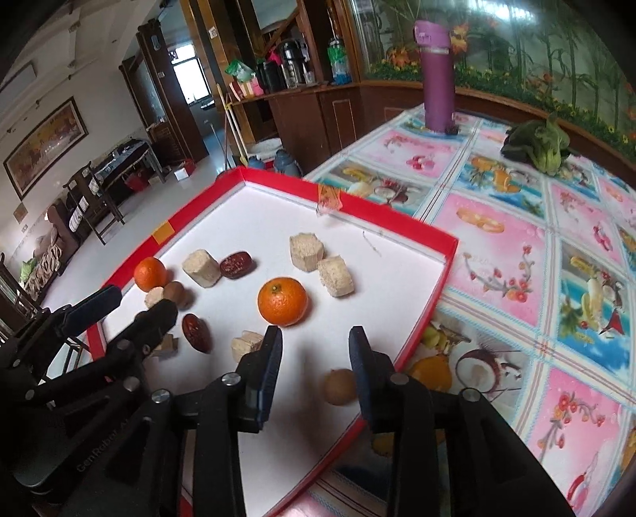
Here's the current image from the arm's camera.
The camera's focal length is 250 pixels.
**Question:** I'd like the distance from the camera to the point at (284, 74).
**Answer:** 1.24 m, roughly.

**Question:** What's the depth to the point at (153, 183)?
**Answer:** Maybe 3.04 m.

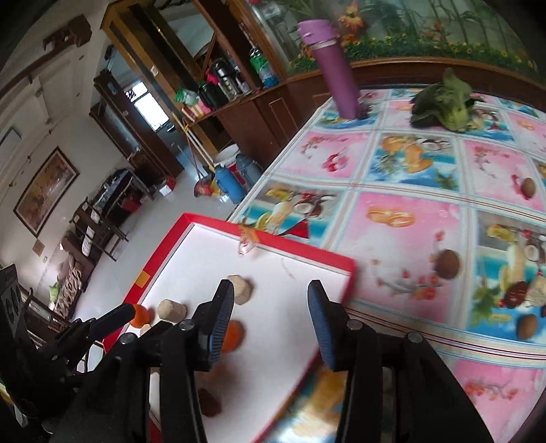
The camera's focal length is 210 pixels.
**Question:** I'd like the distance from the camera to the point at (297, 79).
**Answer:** 1.04 m, roughly.

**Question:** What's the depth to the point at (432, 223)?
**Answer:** Maybe 0.16 m.

